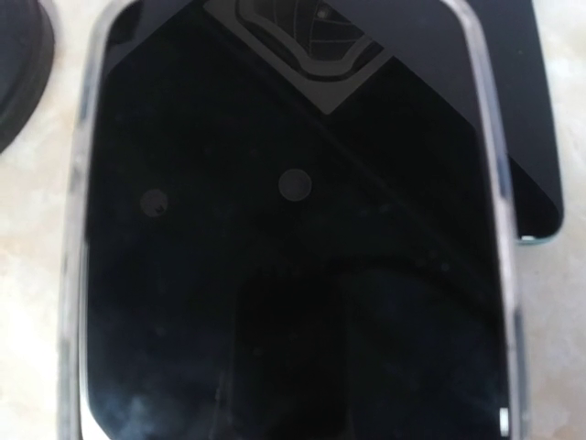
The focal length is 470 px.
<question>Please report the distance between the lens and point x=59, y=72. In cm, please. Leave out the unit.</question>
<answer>18.1</answer>
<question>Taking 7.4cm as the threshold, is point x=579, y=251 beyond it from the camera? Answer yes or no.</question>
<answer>Yes</answer>
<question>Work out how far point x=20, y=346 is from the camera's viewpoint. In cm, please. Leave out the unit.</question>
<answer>15.1</answer>
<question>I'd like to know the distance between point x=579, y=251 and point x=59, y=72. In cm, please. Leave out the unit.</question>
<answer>22.0</answer>
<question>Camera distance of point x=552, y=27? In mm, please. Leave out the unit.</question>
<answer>187</answer>
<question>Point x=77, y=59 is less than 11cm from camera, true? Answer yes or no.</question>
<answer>No</answer>
